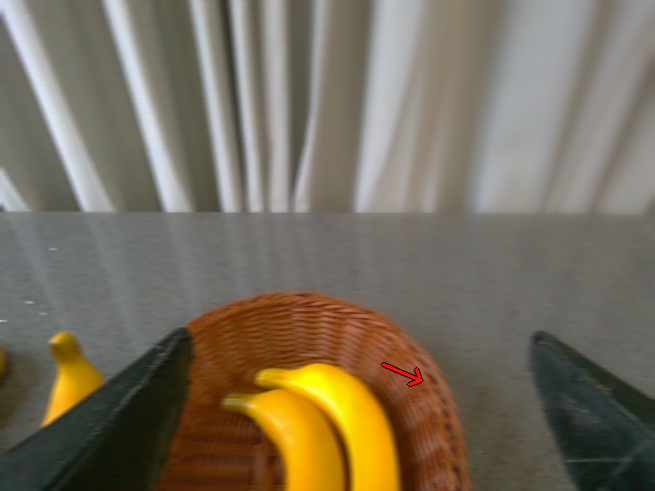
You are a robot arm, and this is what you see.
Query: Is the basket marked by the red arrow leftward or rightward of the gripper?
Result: Right
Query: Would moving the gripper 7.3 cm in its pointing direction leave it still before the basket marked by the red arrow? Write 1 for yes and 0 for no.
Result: 1
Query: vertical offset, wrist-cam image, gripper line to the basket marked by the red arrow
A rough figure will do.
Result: Down 17 cm
